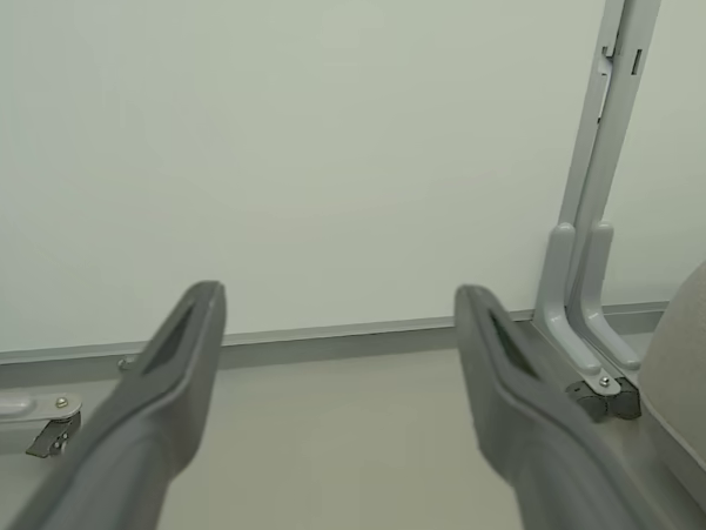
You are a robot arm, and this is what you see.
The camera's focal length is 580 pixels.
What depth would a depth sensor at the camera report for the surface at 371,316?
I'd say 35.7 inches.
How far from the surface at 34,198 is the surface at 389,72?
I get 18.8 inches.
Let me check the distance from the surface at 371,316 to the surface at 415,60.
About 15.1 inches, straight-line.
distance from camera to the surface at 371,168?
31.3 inches.
Depth of the surface at 389,72 from the viewer?
I'd estimate 29.2 inches.
